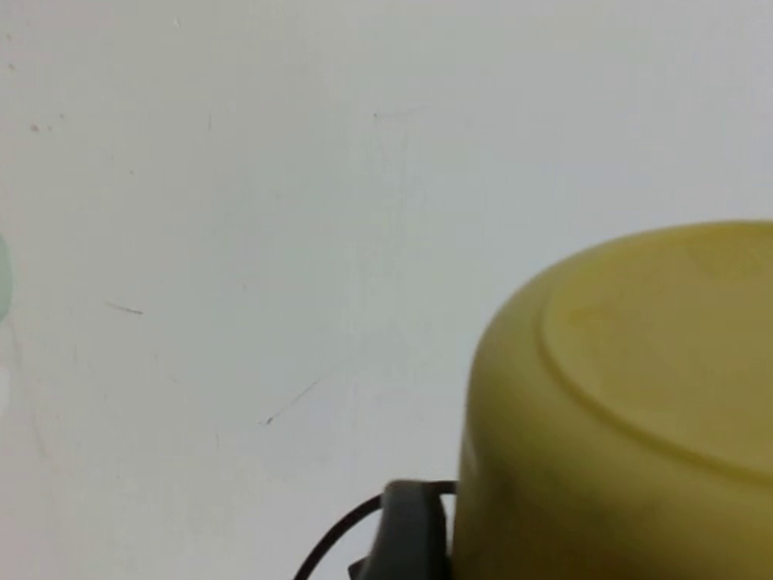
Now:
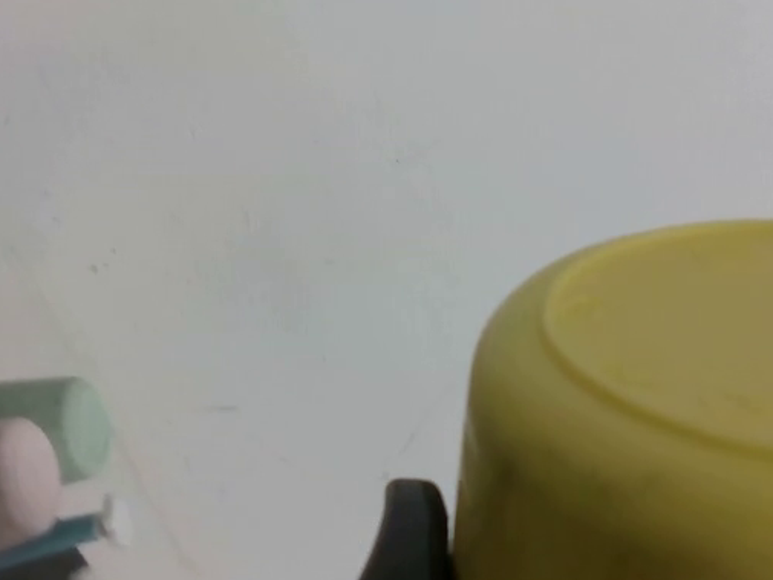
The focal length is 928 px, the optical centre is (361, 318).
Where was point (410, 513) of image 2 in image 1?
on the gripper
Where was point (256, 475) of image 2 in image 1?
[140, 385]
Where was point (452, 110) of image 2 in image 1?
[442, 81]
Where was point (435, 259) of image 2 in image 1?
[381, 222]
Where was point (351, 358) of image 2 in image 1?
[270, 296]
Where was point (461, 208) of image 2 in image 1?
[421, 180]
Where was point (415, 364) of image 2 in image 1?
[331, 319]
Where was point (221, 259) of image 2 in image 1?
[170, 158]
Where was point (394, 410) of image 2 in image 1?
[296, 359]
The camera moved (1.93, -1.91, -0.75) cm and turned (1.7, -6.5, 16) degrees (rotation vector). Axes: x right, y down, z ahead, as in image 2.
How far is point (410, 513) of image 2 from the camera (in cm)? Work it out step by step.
Match in image 1: it moves with the camera, so can't triangulate
Depth: about 10.2 cm
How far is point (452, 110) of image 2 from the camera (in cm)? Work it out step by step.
Match in image 1: (442, 81)
Lens distortion: small
Corrected for the turn = (442, 81) rotated by (-1.7, 6.5, -16) degrees = (482, 79)
Disparity in y = 79 - 110 = -31 px
Pixels from centre = 79 - 318 = -239 px
Depth = (focal length * move down - pixels from centre * move ahead) / disparity = (928 * (-1.91) - (-239) * (-0.75)) / (-31) = (-1772.48 - 179.25) / (-31) = -1951.73 / (-31) = 63.0 cm
